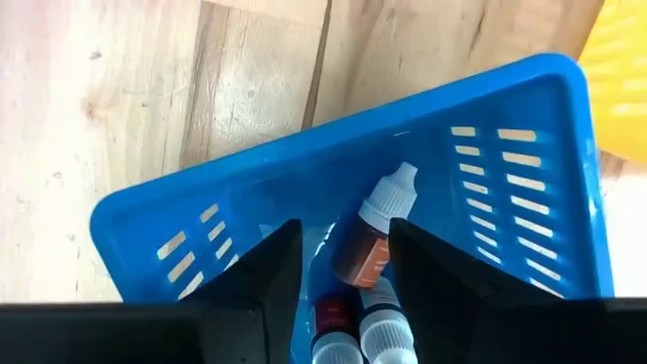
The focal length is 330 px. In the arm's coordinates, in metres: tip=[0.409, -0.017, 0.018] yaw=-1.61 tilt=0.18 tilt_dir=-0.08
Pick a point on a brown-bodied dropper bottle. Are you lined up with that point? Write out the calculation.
Brown-bodied dropper bottle: at (372, 238)
Spot straight below the gripper: (349, 224)
Error right in the picture ~ 0.007 m
Error up in the picture ~ -0.003 m
Picture right, in the arm's axes = (cos(yaw), sin(yaw)) = (cos(-1.61), sin(-1.61)) = (-0.039, -0.999)
Picture up, in the arm's axes = (-sin(yaw), cos(yaw)) = (0.999, -0.039)
Move = error right * picture right + error up * picture up = 0.007 * (-0.039, -0.999) + (-0.003) * (0.999, -0.039) = (-0.003, -0.007) m
Goal = tip + move = (0.409, -0.017) + (-0.003, -0.007) = (0.406, -0.024) m
Length of the move = sqrt((-0.003)**2 + (-0.007)**2) = 0.008 m
Lined up (within 0.02 m)? 0.008 < 0.02, so yes
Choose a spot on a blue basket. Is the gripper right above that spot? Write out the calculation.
Blue basket: at (505, 173)
Spot straight below the gripper: (349, 224)
Error right in the picture ~ 0.044 m
Error up in the picture ~ 0.024 m
Picture right, in the arm's axes = (cos(yaw), sin(yaw)) = (cos(-1.61), sin(-1.61)) = (-0.039, -0.999)
Picture up, in the arm's axes = (-sin(yaw), cos(yaw)) = (0.999, -0.039)
Move = error right * picture right + error up * picture up = 0.044 * (-0.039, -0.999) + 0.024 * (0.999, -0.039) = (0.022, -0.045) m
Goal = tip + move = (0.409, -0.017) + (0.022, -0.045) = (0.431, -0.062) m
Length of the move = sqrt(0.022**2 + (-0.045)**2) = 0.050 m
Lined up (within 0.02 m)? 0.050 >= 0.02, so no
